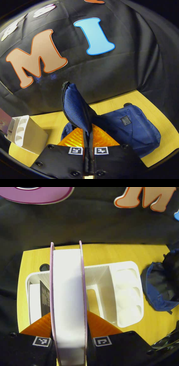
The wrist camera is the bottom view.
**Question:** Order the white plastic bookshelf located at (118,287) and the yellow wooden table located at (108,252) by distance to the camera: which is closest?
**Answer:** the white plastic bookshelf

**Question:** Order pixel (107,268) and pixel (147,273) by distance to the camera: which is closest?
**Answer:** pixel (107,268)

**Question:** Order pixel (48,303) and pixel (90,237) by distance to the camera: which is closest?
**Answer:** pixel (48,303)

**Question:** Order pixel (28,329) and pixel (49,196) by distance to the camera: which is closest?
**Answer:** pixel (28,329)

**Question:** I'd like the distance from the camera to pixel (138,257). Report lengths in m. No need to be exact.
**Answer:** 0.58 m

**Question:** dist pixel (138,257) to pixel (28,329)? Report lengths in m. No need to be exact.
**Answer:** 0.65 m

